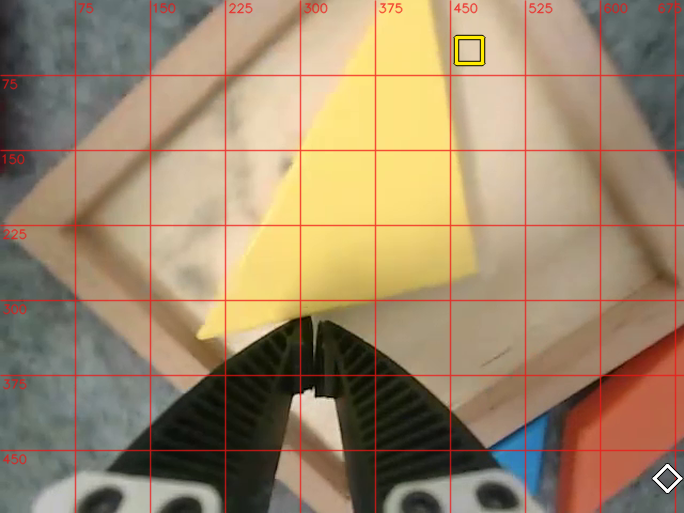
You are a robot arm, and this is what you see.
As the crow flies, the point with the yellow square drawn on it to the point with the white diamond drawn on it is 14.0 cm.
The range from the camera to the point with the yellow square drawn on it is 10.6 cm.
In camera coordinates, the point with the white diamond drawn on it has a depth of 14.8 cm.
